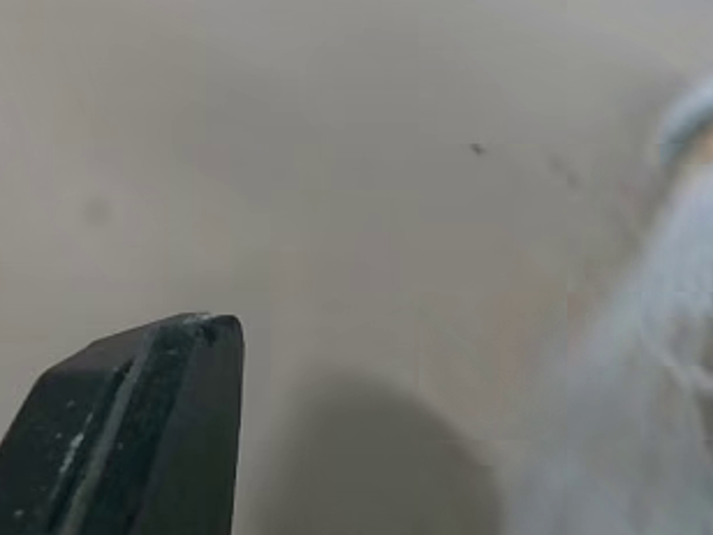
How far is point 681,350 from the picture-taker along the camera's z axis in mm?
121

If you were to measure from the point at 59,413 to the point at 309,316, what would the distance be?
55 millimetres

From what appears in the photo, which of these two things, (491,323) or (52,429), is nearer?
(52,429)

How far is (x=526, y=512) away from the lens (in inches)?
4.21

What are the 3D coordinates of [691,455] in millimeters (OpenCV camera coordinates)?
(42, 24, 111)

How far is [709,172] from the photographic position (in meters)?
0.140

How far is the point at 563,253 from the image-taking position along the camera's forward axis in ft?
0.430

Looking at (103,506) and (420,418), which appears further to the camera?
(420,418)

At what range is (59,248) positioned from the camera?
5.07 inches

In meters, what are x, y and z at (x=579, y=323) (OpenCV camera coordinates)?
(0.031, 0.008, 0.124)

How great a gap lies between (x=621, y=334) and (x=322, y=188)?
49 millimetres

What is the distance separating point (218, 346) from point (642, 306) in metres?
0.065

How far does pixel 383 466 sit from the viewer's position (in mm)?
110

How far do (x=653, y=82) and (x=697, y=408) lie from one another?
64mm

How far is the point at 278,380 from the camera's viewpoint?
0.384ft

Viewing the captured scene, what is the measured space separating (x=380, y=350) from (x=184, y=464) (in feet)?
0.163

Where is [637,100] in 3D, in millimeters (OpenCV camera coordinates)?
(48, -29, 151)

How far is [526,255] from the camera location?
131 mm

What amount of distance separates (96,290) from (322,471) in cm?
4.0

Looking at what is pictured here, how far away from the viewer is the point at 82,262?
12.7 centimetres
